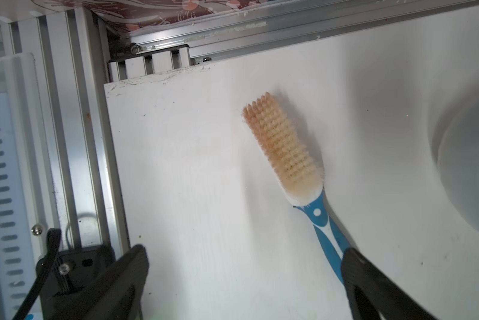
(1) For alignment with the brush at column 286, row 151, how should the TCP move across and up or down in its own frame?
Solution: 3.2 centimeters right and 0.9 centimeters up.
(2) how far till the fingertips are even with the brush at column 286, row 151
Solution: 7.7 centimeters.
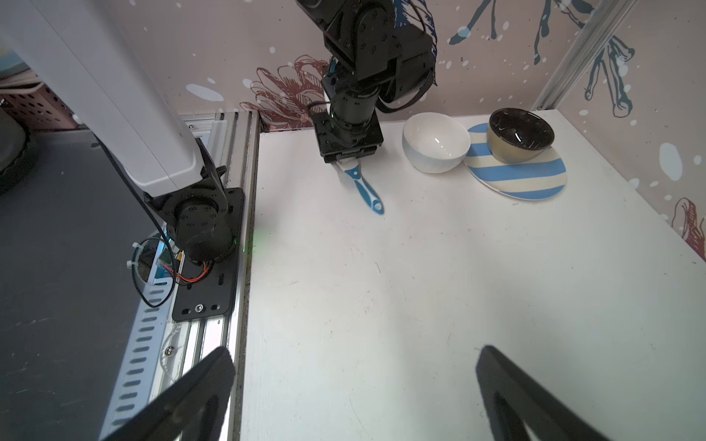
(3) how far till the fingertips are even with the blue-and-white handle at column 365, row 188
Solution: 35.1 centimeters.
